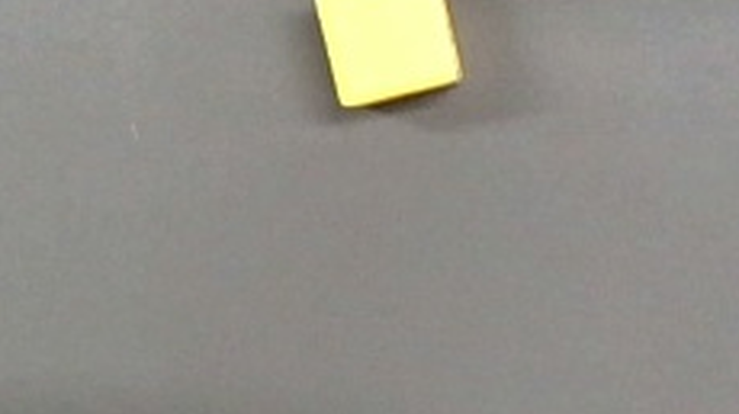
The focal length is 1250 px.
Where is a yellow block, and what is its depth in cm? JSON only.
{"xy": [383, 20], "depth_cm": 50.6}
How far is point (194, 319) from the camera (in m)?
0.58
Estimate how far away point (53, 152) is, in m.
0.57
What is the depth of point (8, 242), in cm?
58.4
